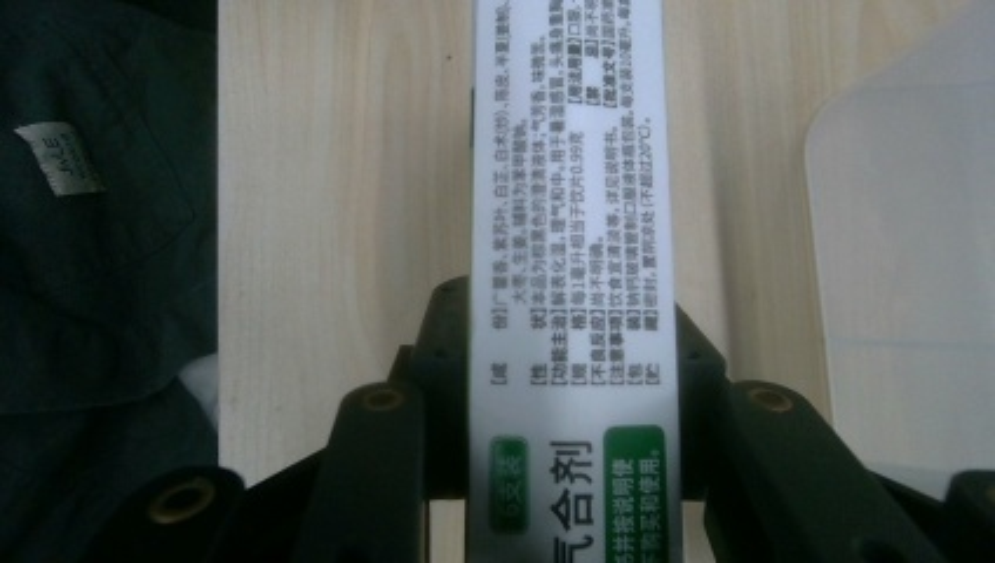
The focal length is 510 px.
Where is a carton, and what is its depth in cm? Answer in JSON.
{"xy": [569, 212], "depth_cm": 7.5}
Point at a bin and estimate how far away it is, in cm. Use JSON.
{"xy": [902, 235], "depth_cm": 18.9}
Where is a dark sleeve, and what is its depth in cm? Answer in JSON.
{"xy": [106, 235], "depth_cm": 24.6}
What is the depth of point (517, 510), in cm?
6.9
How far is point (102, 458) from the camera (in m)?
0.24
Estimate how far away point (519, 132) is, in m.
0.08
